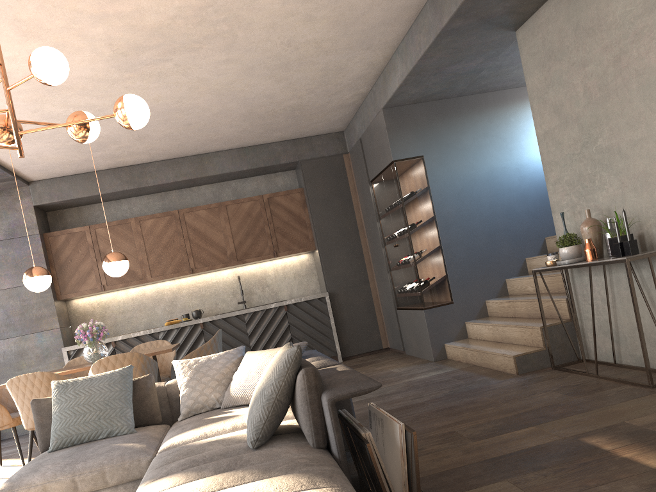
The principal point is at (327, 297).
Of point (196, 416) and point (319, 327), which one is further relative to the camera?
point (319, 327)

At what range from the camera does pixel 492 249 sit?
620cm

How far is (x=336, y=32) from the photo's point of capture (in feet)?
15.3

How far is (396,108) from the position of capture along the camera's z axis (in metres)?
6.04

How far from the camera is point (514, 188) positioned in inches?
246

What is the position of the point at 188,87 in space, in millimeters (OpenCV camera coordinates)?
(-1269, -1916, 5152)

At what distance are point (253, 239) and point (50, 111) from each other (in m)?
3.09

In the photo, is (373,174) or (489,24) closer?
(489,24)

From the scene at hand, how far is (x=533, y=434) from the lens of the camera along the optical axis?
3088mm

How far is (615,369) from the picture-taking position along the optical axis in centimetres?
412

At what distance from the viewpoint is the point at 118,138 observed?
611 centimetres

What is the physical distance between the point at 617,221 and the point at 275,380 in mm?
2618

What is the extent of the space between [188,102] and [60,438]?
3466mm

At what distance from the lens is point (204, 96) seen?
17.9 ft

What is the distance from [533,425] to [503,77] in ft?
13.1

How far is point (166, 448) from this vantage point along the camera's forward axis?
3.09 meters

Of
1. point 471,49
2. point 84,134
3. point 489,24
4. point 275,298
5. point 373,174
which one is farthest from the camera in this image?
point 275,298

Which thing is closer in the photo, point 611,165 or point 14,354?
point 611,165

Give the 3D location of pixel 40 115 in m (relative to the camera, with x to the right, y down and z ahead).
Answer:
(-2.59, -1.64, 5.09)

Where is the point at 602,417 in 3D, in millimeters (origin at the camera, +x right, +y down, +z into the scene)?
(1517, 660, 3126)

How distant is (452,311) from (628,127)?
2.81 m

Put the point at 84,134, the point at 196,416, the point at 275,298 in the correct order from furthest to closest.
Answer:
the point at 275,298 > the point at 196,416 > the point at 84,134

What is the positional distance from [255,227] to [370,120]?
2.15m
